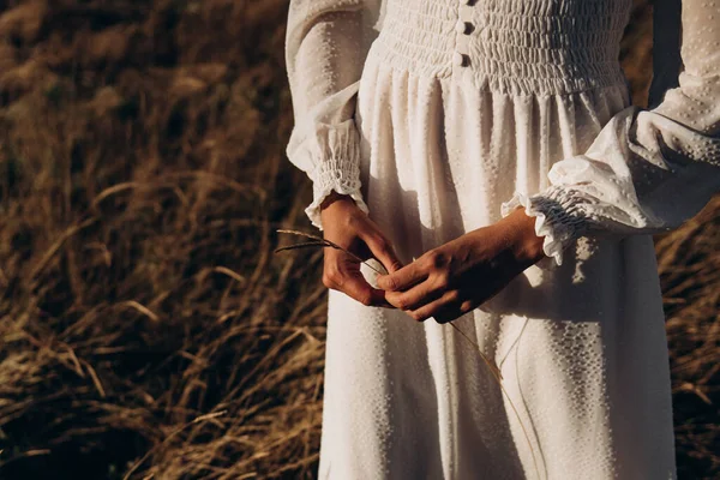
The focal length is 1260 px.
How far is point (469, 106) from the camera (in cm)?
125.8
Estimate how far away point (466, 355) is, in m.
1.364
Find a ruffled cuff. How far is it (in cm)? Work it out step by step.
Position in the image: (335, 168)
Endpoints: (321, 229), (343, 123)
Apparent span = √((343 - 321)² + (229 - 123)²) = 108 px
Physical span ≈ 11.5 cm
Distance from the camera = focal length × physical span / apparent span = 1260 × 11.5 / 108 = 134.2 cm
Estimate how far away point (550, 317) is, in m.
1.294
